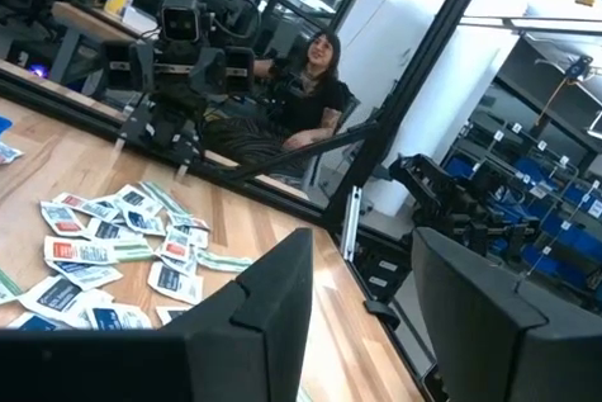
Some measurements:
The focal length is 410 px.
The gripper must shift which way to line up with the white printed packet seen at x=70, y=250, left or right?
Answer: left
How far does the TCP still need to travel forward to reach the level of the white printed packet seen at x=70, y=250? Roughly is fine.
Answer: 24 centimetres
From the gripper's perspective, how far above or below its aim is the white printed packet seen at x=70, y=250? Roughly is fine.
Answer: 14 centimetres down
